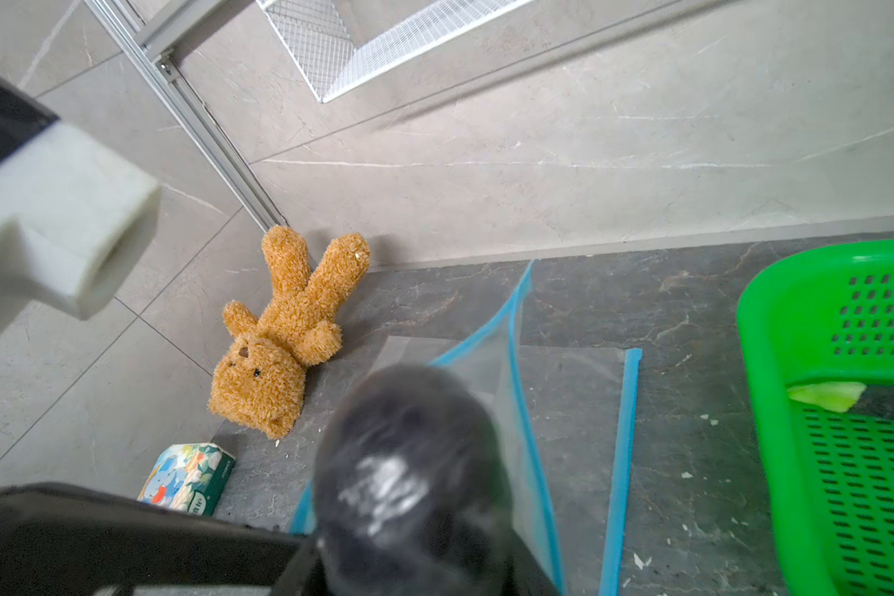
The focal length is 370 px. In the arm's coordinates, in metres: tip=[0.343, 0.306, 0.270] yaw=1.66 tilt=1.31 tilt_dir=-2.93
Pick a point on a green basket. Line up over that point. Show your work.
Green basket: pixel (854, 310)
Spot straight below the gripper: (421, 542)
Gap right in the image ≈ 0.258 m
Gap up in the image ≈ 0.174 m
Image right, in the arm's axes = (cos(yaw), sin(yaw)) = (cos(1.66), sin(1.66)) = (-0.089, 0.996)
Image up, in the arm's axes = (-sin(yaw), cos(yaw)) = (-0.996, -0.089)
Move = gap right × image right + gap up × image up = 0.258 × (-0.089, 0.996) + 0.174 × (-0.996, -0.089) = (-0.196, 0.241) m
Goal = tip + move = (0.343, 0.306) + (-0.196, 0.241) = (0.147, 0.547) m
Length of the move = √((-0.196)² + 0.241²) = 0.311 m
Lined up already (within 0.02 m)? 0.311 ≥ 0.02, so no
